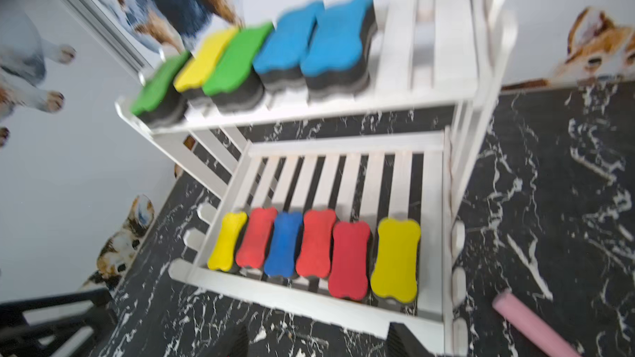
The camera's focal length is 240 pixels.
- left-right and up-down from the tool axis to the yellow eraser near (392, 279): right by 60 mm, down by 62 mm
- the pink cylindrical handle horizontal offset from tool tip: right by 213 mm
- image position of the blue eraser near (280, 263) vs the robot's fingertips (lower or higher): higher
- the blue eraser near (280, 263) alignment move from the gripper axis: left by 46 mm, down by 79 mm
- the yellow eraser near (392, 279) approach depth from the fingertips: 96 mm
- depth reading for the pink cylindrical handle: 273 mm
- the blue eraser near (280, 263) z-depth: 251 mm
